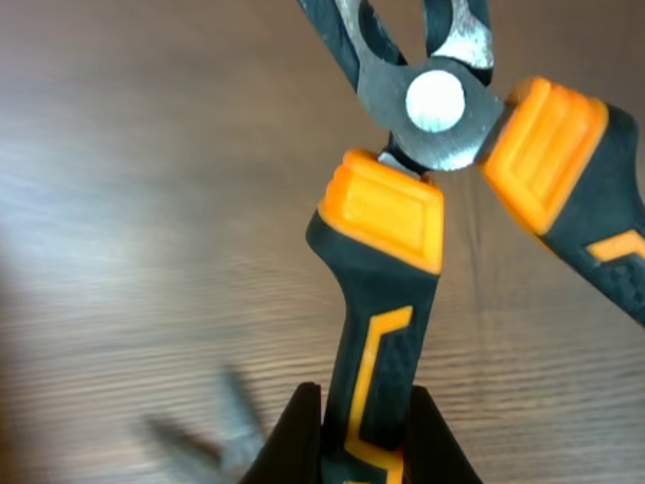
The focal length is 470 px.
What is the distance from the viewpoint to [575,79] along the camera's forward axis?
15.2 centimetres

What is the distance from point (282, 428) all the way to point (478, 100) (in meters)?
0.057

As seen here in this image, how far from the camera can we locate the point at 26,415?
191 mm

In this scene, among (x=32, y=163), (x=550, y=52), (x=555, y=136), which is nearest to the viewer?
(x=555, y=136)

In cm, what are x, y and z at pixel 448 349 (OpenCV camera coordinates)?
(4.7, 4.0, 17.0)

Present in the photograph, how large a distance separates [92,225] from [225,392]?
0.078m

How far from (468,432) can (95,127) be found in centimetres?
17.6

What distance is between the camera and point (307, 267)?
0.171 metres

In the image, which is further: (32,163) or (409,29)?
(32,163)

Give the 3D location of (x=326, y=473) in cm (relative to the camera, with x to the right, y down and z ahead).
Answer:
(0.1, 3.7, 7.6)

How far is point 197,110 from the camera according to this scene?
0.167m

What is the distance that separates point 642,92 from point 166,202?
17.1cm

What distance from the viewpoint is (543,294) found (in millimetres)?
163

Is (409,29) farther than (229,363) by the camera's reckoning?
No

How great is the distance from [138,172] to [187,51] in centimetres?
4.6

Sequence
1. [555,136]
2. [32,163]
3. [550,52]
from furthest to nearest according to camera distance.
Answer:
1. [32,163]
2. [550,52]
3. [555,136]

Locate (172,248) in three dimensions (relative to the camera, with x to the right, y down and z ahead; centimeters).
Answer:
(-5.4, 0.2, 17.5)

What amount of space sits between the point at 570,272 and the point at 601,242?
11.3cm

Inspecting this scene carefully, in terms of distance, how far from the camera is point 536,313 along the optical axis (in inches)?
6.48

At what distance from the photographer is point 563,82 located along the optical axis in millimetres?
152

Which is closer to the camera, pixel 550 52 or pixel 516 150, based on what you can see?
pixel 516 150

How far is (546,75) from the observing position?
15.2 centimetres

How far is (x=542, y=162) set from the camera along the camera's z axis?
0.062 metres
